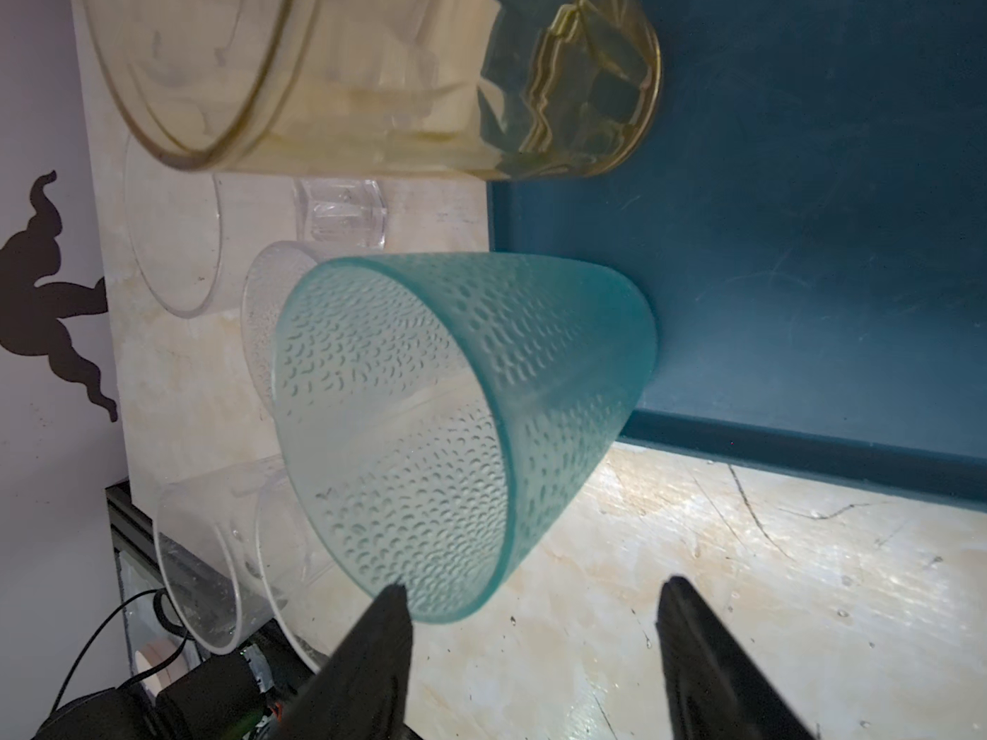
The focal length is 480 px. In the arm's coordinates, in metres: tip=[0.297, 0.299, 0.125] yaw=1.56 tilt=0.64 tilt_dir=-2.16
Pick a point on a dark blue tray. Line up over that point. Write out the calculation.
Dark blue tray: pixel (913, 218)
Spot straight below the gripper: (683, 451)
Gap right in the image ≈ 0.063 m
Gap up in the image ≈ 0.079 m
Image right, in the arm's axes = (cos(yaw), sin(yaw)) = (cos(1.56), sin(1.56)) = (0.011, 1.000)
Image up, in the arm's axes = (-sin(yaw), cos(yaw)) = (-1.000, 0.011)
Move = gap right × image right + gap up × image up = 0.063 × (0.011, 1.000) + 0.079 × (-1.000, 0.011) = (-0.078, 0.064) m
Target = tip + move = (0.297, 0.299) + (-0.078, 0.064) = (0.219, 0.363) m
Distance to move = √((-0.078)² + 0.064²) = 0.101 m
Lined up already (within 0.02 m)? 0.101 ≥ 0.02, so no
